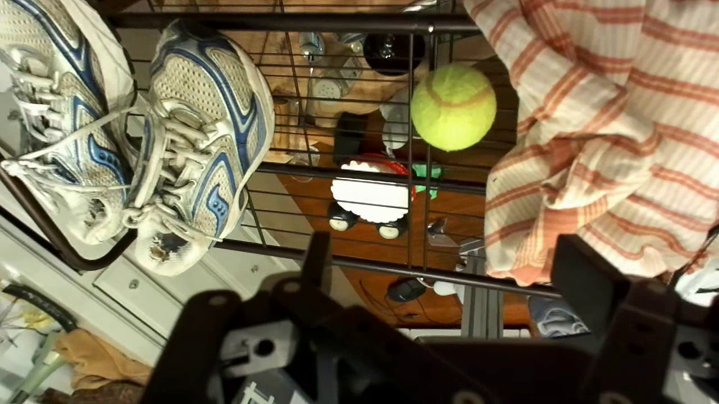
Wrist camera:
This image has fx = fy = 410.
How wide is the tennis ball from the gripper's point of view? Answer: 6.1 cm
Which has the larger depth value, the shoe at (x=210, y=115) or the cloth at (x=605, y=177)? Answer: the shoe
